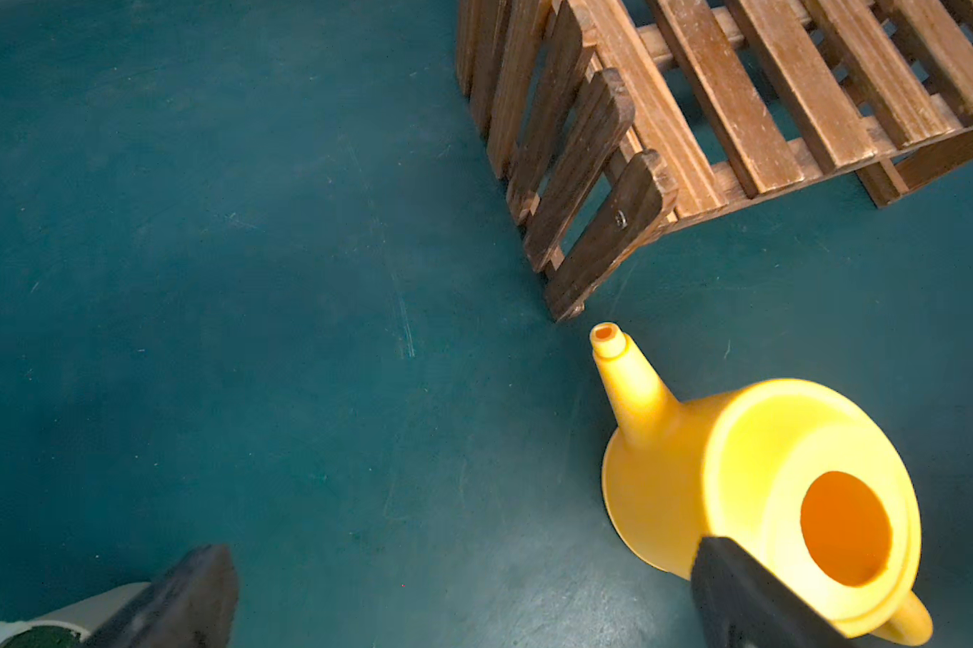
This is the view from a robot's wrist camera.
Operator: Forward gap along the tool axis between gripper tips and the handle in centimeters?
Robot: 6.5 cm.
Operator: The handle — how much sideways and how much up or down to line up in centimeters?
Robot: Right: 20.8 cm, down: 15.4 cm.
